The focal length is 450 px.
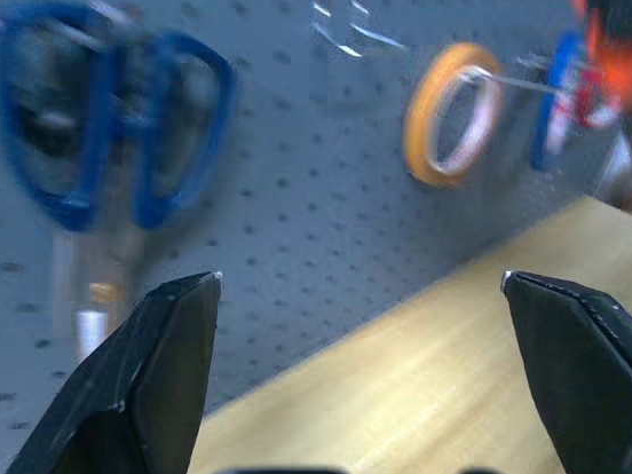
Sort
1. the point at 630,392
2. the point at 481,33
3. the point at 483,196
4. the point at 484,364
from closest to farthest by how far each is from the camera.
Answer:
the point at 630,392, the point at 481,33, the point at 484,364, the point at 483,196

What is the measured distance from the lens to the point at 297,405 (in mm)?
344

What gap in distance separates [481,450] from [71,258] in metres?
0.300

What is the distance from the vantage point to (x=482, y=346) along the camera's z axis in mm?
406

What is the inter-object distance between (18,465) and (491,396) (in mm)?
370

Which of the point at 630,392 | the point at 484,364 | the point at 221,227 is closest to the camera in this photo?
the point at 630,392

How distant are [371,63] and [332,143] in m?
0.052

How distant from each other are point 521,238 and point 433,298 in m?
0.179

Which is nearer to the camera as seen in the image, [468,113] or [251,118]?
[251,118]

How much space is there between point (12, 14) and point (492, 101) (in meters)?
0.319

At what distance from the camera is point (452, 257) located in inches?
18.37

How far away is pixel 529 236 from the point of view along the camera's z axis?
560 millimetres

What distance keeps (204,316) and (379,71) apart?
0.227 meters

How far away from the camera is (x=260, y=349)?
1.104 feet

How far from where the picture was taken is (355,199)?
0.323 metres

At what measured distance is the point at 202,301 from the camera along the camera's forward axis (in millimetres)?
93

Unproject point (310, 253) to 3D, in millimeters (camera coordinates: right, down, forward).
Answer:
(-4, 12, 321)

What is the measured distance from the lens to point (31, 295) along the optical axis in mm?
208

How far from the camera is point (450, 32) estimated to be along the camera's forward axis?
30.3cm

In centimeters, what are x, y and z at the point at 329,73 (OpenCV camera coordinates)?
(0.7, -9.1, 25.4)

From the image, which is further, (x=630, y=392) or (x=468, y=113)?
(x=468, y=113)

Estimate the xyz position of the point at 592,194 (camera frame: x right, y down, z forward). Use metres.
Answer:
(0.421, -0.066, 0.677)
